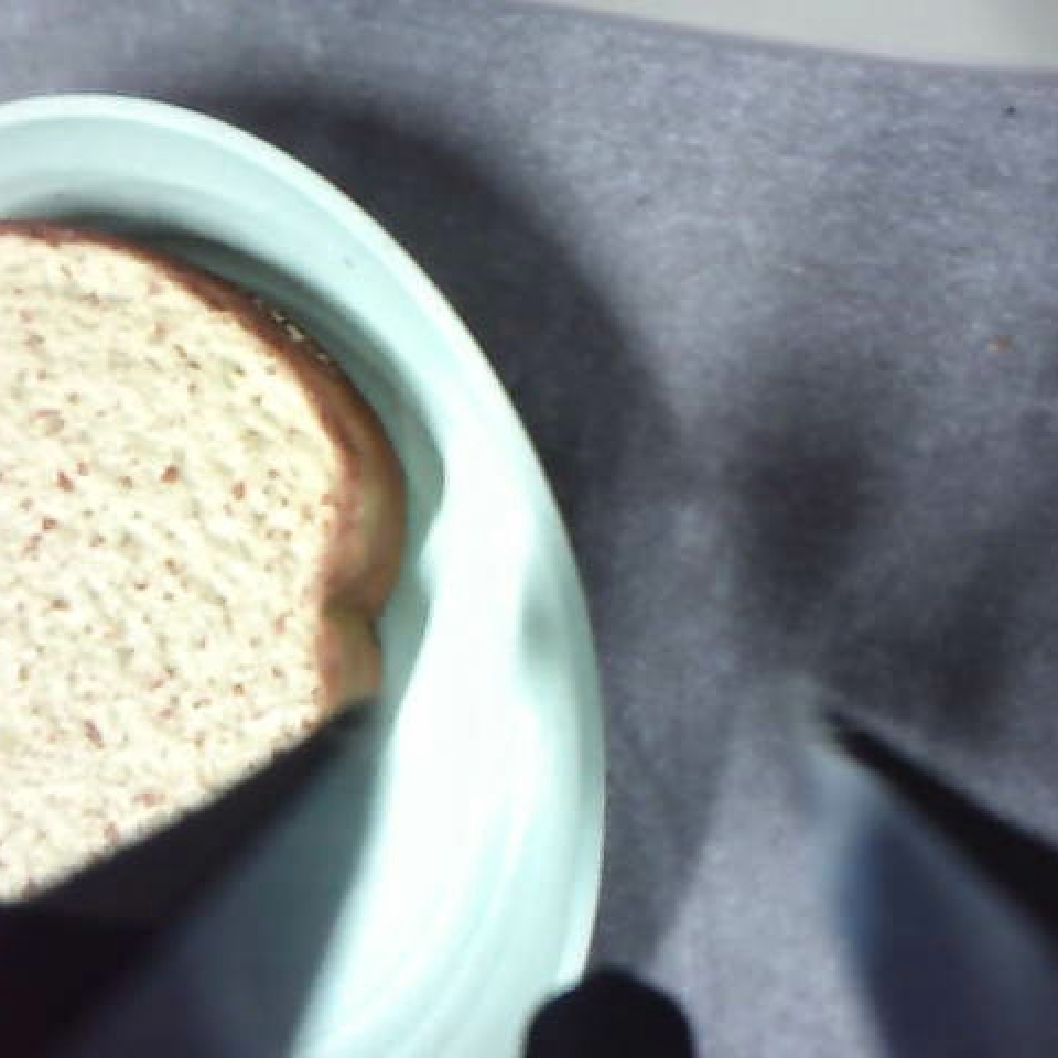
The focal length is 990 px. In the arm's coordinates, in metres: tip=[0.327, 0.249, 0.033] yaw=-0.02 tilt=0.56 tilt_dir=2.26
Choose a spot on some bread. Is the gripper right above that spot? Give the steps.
Bread: at (69, 596)
Going straight down, the gripper lands at: (596, 716)
Offset right in the picture ≈ -0.089 m
Offset up in the picture ≈ 0.014 m
Picture right, in the arm's axes = (cos(yaw), sin(yaw)) = (cos(-0.02), sin(-0.02)) = (1.000, -0.020)
Picture up, in the arm's axes = (-sin(yaw), cos(yaw)) = (0.020, 1.000)
Move = offset right · picture right + offset up · picture up = -0.089 · (1.000, -0.020) + 0.014 · (0.020, 1.000) = (-0.089, 0.016) m
New position = tip + move = (0.327, 0.249) + (-0.089, 0.016) = (0.238, 0.265) m
Length of the move = √((-0.089)² + 0.016²) = 0.090 m
Lined up (within 0.02 m)? 0.090 ≥ 0.02, so no
